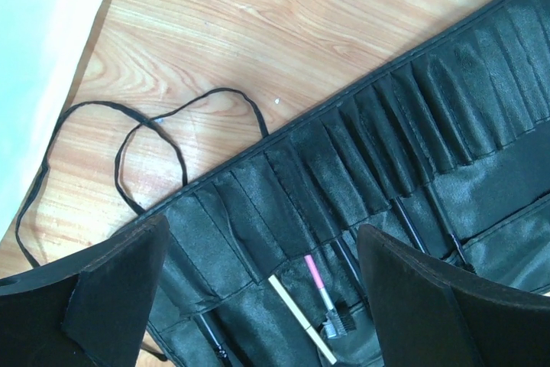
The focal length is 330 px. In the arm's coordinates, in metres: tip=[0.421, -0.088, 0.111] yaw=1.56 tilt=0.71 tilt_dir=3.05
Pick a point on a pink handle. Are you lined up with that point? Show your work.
Pink handle: at (308, 256)
Spot straight below the gripper: (255, 191)
Gap right in the image: about 0.041 m
Gap up in the image: about -0.050 m
Image right, in the arm's axes = (cos(yaw), sin(yaw)) = (cos(1.56), sin(1.56)) = (0.011, 1.000)
Image up, in the arm's axes = (-sin(yaw), cos(yaw)) = (-1.000, 0.011)
Move = gap right * image right + gap up * image up = 0.041 * (0.011, 1.000) + (-0.050) * (-1.000, 0.011) = (0.050, 0.040) m
Goal = tip + move = (0.421, -0.088) + (0.050, 0.040) = (0.471, -0.048) m
Distance to move = sqrt(0.050^2 + 0.040^2) = 0.064 m
Lined up (within 0.02 m)? 0.064 >= 0.02, so no
